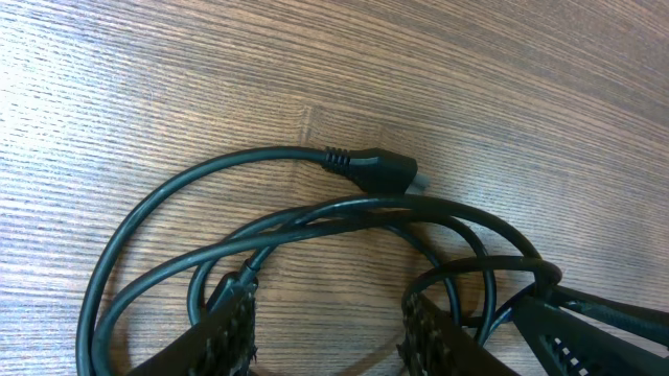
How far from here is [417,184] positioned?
0.578 ft

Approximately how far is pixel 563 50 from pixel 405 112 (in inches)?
4.50

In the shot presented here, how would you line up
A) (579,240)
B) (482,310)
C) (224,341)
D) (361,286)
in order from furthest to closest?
1. (579,240)
2. (482,310)
3. (361,286)
4. (224,341)

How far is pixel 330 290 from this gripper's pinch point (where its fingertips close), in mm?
75

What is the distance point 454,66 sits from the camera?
178 mm

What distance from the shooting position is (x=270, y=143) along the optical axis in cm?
15.2

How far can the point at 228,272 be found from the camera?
15.1cm

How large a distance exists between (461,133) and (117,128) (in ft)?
0.534

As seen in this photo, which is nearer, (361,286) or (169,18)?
(169,18)

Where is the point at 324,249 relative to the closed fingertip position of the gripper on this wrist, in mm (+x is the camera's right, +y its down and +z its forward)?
(-4, -4, 70)

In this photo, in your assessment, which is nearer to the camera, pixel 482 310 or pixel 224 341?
pixel 224 341

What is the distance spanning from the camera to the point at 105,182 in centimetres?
13.4

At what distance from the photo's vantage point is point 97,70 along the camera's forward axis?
129 millimetres

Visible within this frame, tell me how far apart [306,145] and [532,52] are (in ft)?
0.473

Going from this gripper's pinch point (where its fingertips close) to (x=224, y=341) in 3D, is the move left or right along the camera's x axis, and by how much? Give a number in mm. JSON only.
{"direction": "left", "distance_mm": 22}

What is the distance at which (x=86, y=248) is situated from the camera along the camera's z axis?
0.439 feet

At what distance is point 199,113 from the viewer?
0.466 feet

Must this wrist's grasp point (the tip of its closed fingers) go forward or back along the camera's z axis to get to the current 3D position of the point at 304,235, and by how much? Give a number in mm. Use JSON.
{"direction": "forward", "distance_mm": 42}

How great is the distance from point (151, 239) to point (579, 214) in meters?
0.248

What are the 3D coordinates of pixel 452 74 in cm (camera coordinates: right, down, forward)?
(6.2, -6.0, 17.8)

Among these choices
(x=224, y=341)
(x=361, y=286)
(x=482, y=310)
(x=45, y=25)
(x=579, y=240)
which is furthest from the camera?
(x=579, y=240)

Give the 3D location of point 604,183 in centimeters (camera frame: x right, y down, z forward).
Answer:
(17.9, -0.4, 22.3)

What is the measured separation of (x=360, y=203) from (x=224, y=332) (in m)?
0.086

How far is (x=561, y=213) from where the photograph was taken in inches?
8.38

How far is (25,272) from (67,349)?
3.5cm

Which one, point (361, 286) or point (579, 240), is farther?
point (579, 240)

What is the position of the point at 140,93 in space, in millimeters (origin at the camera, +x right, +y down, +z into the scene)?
(-78, -38, 135)
